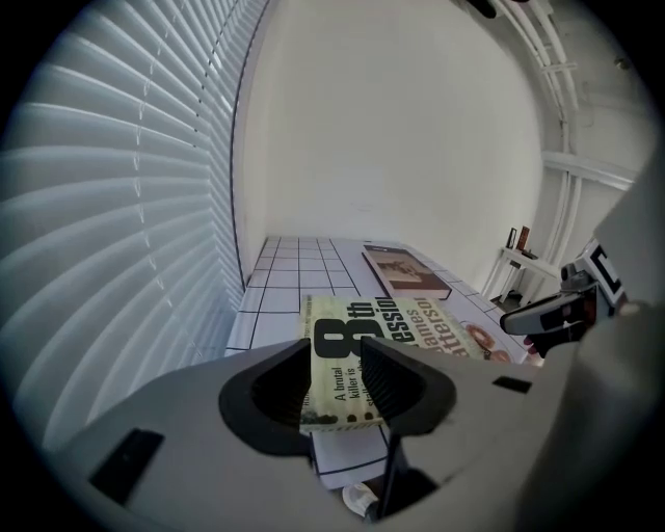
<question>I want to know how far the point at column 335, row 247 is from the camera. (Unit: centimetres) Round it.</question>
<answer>Somewhere near 53 centimetres.</answer>
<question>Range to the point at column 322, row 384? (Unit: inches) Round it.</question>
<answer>Around 5 inches.</answer>
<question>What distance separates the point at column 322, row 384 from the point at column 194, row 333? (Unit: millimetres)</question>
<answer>I'd say 176 millimetres.</answer>
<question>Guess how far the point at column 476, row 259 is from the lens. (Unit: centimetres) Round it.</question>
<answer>93 centimetres, roughly.</answer>
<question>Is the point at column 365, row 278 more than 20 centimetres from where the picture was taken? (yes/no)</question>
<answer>Yes</answer>
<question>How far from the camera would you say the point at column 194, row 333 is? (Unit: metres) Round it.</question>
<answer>That's 0.16 metres.</answer>
